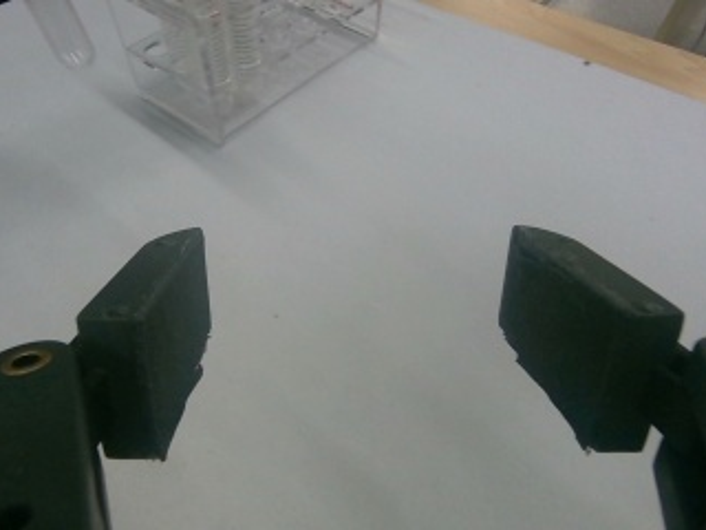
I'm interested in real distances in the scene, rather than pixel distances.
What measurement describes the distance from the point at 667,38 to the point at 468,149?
1.45 m

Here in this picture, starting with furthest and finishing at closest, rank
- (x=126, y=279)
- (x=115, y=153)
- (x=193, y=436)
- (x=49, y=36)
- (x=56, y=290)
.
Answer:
(x=49, y=36), (x=115, y=153), (x=56, y=290), (x=193, y=436), (x=126, y=279)

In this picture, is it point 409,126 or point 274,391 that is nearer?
point 274,391

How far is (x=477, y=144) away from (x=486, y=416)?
162 mm

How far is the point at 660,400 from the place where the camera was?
0.238ft

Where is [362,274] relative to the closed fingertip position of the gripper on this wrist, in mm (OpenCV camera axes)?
(3, -2, 116)

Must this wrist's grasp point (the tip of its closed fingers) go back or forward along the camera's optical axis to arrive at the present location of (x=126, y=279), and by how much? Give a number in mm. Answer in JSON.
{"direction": "back", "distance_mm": 34}

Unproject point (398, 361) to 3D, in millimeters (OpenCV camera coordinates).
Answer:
(19, 40, 204)

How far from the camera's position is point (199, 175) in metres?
0.26

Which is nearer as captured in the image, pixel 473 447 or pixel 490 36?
pixel 473 447

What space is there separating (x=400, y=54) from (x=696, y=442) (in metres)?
0.32

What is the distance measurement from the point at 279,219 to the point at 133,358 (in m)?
0.18

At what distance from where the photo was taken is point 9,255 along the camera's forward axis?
0.743 feet

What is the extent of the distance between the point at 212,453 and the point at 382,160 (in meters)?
0.18

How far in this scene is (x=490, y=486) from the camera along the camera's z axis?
17.7 cm

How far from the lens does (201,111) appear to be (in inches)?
10.51

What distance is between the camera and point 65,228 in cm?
23.8

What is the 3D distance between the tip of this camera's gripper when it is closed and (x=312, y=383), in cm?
9.6

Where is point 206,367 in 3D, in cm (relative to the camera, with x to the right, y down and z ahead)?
(-6.2, 4.3, 19.8)

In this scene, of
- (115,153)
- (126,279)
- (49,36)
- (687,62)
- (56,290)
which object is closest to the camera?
(126,279)

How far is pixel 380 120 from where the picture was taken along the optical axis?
0.30 meters

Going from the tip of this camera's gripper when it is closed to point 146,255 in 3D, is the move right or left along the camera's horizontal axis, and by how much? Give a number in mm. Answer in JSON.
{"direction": "left", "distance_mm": 40}

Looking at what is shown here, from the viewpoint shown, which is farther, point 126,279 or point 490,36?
point 490,36

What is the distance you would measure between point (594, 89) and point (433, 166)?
5.35 inches

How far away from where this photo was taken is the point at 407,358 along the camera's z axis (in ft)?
0.67

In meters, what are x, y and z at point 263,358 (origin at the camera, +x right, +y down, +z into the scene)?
(-0.038, 0.040, 0.202)

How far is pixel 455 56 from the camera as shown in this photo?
1.118 feet
